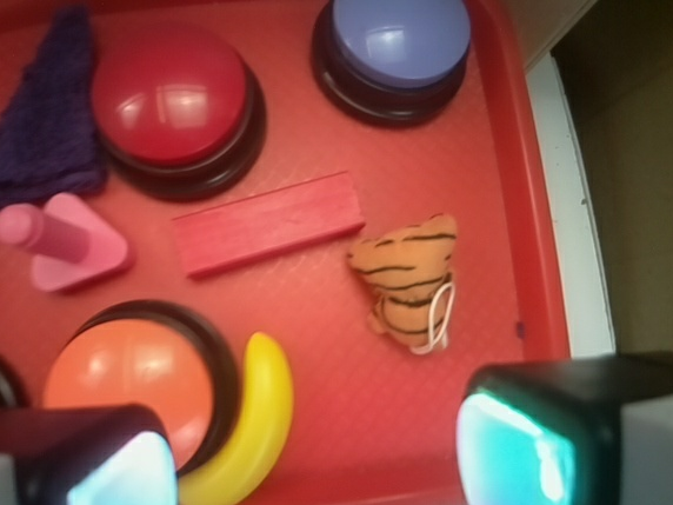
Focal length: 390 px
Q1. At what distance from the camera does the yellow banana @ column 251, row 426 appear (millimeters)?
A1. ~173mm

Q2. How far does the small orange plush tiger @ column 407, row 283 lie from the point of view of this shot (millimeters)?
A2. ~169mm

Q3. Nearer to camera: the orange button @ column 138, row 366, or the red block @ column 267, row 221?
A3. the orange button

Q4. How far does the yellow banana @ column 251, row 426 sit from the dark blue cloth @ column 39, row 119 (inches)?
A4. ~7in

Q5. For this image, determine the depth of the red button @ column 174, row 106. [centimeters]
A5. ~16cm

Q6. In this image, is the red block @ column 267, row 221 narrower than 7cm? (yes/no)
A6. yes

